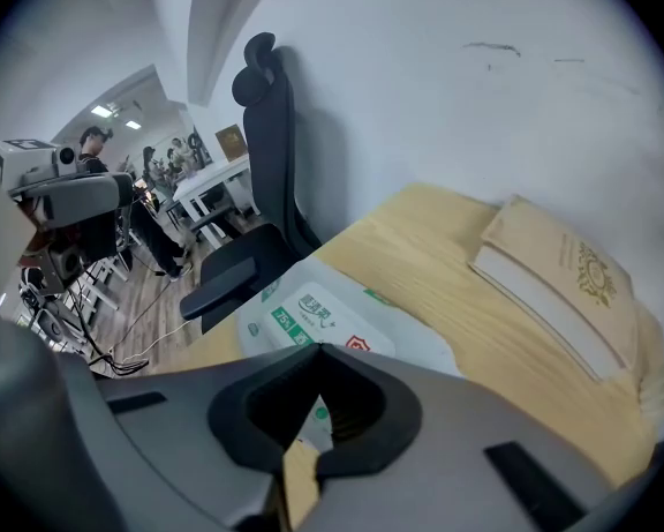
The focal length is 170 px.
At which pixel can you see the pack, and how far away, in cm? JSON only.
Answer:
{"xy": [324, 313], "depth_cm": 14.6}

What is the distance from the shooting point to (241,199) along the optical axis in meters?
1.993

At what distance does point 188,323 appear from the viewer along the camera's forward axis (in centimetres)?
113.3

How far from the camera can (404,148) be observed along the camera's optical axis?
1.020 feet

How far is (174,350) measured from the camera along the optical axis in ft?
3.254

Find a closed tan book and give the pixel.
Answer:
(557, 281)

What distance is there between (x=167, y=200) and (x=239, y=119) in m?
2.726

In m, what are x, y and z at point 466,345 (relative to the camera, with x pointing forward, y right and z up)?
(0.135, 0.127, -0.075)

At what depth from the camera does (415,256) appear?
0.705 ft

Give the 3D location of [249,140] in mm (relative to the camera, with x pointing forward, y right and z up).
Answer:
(592, -343, 529)

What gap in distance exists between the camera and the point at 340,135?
16.18 inches

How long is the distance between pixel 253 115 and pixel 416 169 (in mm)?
589

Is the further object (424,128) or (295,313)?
(424,128)

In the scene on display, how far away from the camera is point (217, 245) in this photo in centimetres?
117.0

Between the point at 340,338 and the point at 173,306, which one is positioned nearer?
the point at 340,338

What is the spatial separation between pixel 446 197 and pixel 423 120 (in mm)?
149

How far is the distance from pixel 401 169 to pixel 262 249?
25.52 inches

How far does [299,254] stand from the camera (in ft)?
1.893
